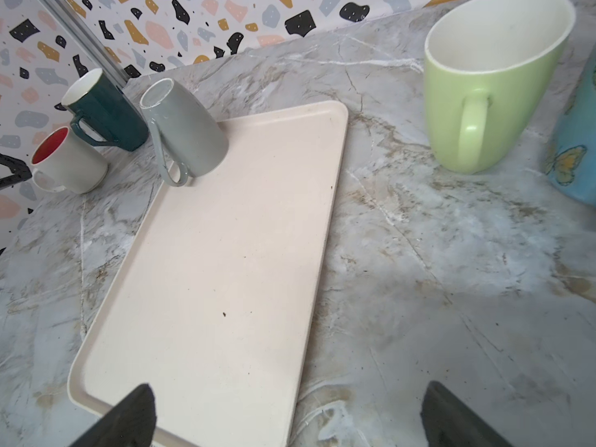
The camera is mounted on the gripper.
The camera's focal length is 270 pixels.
If the image were rotated 180 degrees in its own plane, which side of the lime-green mug at (x=494, y=46) would the white mug at (x=68, y=164) be on, right or left?

right

With the camera turned upside down around its lens axis, which side of the white mug at (x=68, y=164) would the pale grey mug at (x=187, y=135) be on, right or left?

left

In a smallest-to-largest lineup, would putting the tray at (x=201, y=325) before the pale grey mug at (x=187, y=135) be a mistake?

yes

If the image is revealed gradually from the bottom up, which of the lime-green mug at (x=494, y=46) or the pale grey mug at (x=187, y=135) appears first?

the pale grey mug

To switch this shot from landscape to portrait, suppose you rotate it a quarter turn to the right, clockwise. Would the pale grey mug at (x=187, y=135) then sit above or below the lime-green mug at (x=494, y=46)?

above

Suppose someone insists the white mug at (x=68, y=164) is not closer to the camera than the lime-green mug at (x=494, y=46). Are they right or wrong?

right

